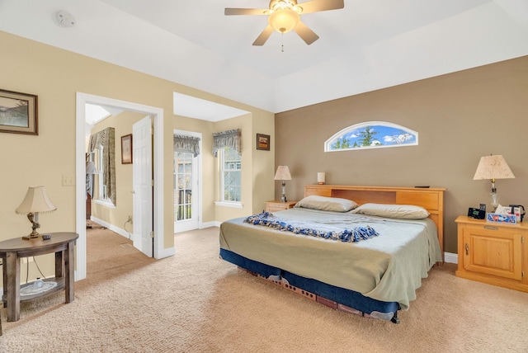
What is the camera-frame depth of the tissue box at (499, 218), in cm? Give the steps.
Edges: (486, 217), (517, 219)
True size across the view ≈ 33.9 cm
Apparent size = sqrt((517 - 486)^2 + (219 - 217)^2) = 31 px
Focal length ≈ 240 px
Distance = focal length * true size / apparent size = 240 * 33.9 / 31 = 262.5 cm
